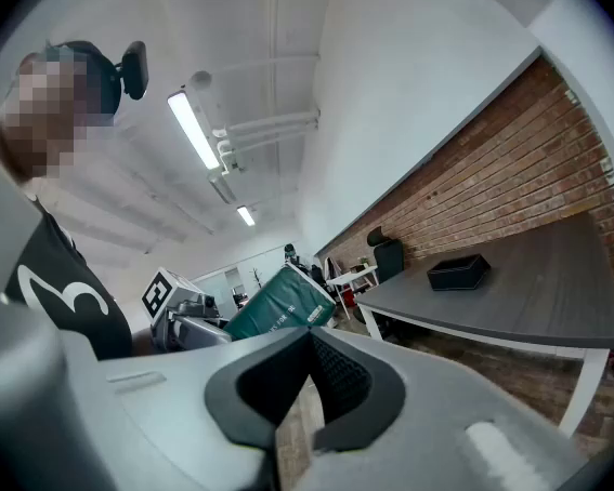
point (456,199) distance from lens (meters): 0.85
the container at (459,271) camera depth (meters): 0.47
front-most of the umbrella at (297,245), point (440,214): can't see any umbrella
